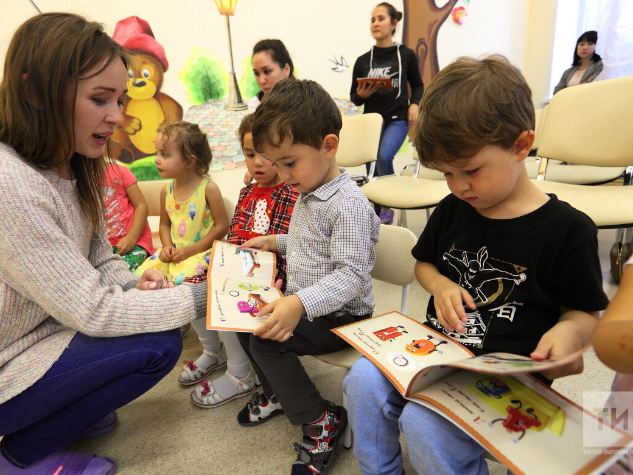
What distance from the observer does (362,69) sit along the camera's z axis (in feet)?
8.91

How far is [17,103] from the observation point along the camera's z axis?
81 centimetres

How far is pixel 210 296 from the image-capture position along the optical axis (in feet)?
3.03

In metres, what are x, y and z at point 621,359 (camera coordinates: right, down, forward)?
(0.33, 0.13, 0.43)

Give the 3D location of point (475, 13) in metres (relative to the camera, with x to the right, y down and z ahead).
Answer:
(1.65, -2.33, 4.15)

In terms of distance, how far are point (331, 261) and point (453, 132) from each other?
0.43 metres

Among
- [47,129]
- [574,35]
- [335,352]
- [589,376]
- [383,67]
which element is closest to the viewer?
[47,129]

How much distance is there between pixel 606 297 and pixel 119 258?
1.23 meters

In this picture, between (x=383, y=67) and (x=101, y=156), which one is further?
(x=383, y=67)

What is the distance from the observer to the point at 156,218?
2.93 m

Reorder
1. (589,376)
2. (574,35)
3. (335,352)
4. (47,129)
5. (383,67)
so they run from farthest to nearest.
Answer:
1. (574,35)
2. (383,67)
3. (589,376)
4. (335,352)
5. (47,129)

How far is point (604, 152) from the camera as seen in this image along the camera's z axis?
1705 millimetres

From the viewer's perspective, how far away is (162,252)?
1.56m

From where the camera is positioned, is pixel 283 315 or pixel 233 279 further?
pixel 233 279

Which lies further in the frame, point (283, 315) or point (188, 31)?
point (188, 31)

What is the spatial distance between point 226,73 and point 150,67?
1.71ft

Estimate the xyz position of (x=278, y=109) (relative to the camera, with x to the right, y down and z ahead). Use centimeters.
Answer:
(-10, -32, 99)

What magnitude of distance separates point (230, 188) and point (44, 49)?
2.35 m

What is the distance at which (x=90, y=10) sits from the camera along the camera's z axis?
2435mm

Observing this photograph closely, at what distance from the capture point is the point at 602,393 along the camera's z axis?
123 centimetres

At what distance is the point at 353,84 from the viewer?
2.72 meters

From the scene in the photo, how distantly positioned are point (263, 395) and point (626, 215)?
1269mm

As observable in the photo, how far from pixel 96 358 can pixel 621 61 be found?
492 cm
